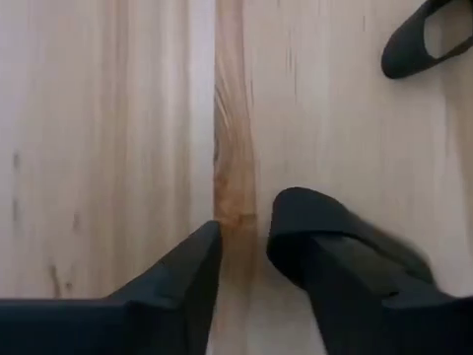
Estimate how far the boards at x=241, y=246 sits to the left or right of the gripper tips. About 0.7 centimetres left.
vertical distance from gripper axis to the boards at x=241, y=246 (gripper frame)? A correction of 0.4 centimetres down.
